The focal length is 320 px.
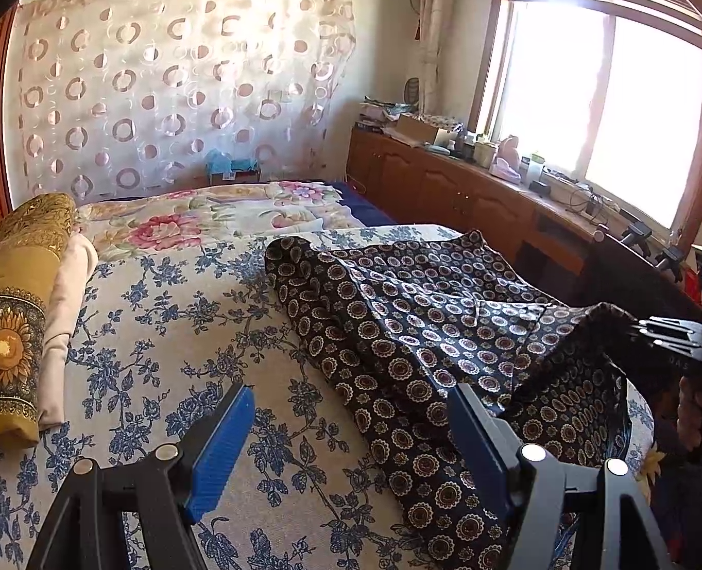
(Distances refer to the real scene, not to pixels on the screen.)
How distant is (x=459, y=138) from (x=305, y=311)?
1886 mm

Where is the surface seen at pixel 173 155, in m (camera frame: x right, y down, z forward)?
(-1.067, -0.806, 1.606)

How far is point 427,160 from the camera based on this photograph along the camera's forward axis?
1669mm

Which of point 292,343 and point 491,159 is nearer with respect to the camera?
point 292,343

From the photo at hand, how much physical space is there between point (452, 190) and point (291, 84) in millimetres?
1218

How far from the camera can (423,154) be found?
1.682 m

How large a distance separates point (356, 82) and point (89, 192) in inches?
75.00

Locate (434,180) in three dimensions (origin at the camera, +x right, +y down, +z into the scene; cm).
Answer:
(45.8, -58.0, 165.7)

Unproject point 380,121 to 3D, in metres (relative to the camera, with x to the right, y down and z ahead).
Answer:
(0.198, -1.113, 1.958)

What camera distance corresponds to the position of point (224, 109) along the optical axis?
163.0 centimetres

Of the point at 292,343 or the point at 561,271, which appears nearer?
the point at 292,343

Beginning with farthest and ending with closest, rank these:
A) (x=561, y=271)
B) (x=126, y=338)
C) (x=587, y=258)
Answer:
(x=561, y=271) → (x=587, y=258) → (x=126, y=338)

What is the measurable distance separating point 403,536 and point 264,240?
0.346 meters

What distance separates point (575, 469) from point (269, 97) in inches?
84.83

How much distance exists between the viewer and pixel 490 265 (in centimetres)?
41.2

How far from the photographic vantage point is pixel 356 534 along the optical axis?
0.446 feet

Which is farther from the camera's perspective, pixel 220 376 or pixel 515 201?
pixel 515 201

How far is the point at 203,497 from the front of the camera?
2.40 inches

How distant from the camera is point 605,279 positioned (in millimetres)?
654

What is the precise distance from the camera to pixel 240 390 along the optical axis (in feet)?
0.334

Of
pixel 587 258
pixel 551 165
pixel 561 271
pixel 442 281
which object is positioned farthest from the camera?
pixel 551 165

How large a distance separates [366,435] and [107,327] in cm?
23.6

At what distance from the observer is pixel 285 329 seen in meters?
0.265
